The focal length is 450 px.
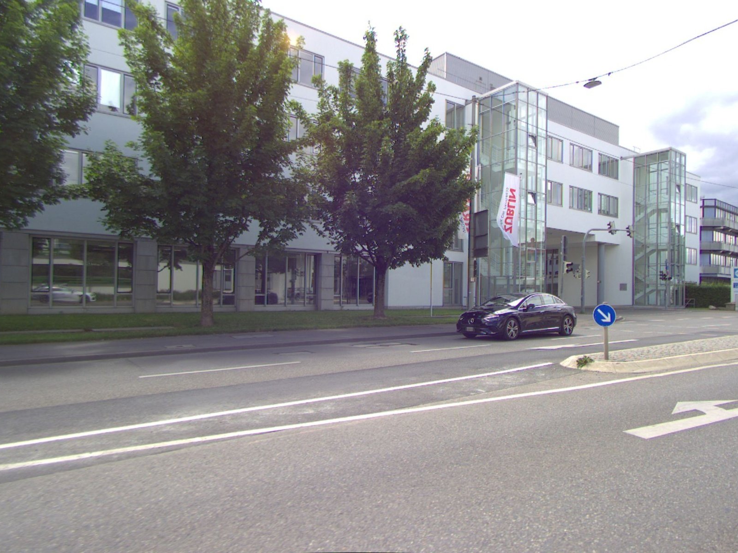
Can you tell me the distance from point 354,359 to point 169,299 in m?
20.7

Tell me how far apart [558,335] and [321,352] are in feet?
28.3

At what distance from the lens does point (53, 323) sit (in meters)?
14.7

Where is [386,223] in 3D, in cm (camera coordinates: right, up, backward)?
(71, 204, -1838)

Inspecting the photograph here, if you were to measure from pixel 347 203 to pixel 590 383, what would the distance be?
9.99 m

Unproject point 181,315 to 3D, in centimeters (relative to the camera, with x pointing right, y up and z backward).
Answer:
(-787, -157, -1885)

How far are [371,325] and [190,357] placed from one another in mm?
8471

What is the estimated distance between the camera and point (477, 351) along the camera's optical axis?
1121 cm

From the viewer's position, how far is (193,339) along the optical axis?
41.7 ft

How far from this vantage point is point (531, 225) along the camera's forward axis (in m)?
30.7

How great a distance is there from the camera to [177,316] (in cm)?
1829

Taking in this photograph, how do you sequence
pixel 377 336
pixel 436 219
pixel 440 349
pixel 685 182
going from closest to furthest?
pixel 440 349
pixel 377 336
pixel 436 219
pixel 685 182

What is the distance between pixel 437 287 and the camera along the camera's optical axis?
31406 mm

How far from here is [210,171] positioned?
1446 centimetres

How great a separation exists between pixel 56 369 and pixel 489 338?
11.6 meters

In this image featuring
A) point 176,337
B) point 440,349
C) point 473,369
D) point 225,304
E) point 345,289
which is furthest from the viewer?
point 345,289

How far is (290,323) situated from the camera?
16.9 metres

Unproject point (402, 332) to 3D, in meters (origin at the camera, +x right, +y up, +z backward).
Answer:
(1.15, -1.85, -15.76)

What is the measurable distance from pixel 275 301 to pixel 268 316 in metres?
6.99

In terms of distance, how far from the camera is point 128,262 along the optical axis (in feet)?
79.4

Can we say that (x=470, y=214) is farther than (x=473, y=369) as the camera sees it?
Yes

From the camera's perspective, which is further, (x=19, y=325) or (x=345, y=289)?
(x=345, y=289)

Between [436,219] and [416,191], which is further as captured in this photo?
[436,219]
